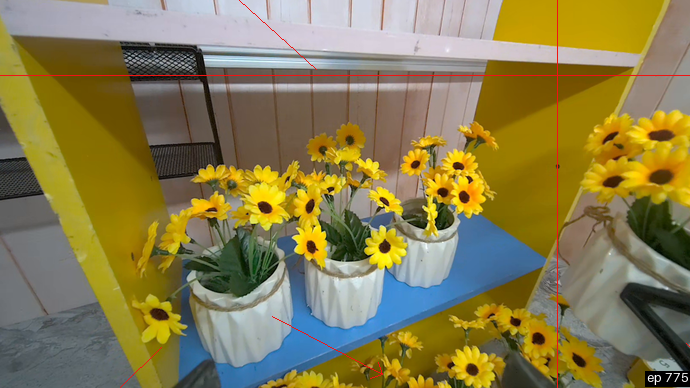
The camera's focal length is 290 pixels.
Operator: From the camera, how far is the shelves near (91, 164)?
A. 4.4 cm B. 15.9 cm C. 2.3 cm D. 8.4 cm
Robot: B.
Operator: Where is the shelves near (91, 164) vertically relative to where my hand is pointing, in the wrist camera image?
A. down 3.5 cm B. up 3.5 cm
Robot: B.
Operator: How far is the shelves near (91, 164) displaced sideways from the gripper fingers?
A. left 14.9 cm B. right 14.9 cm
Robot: A.
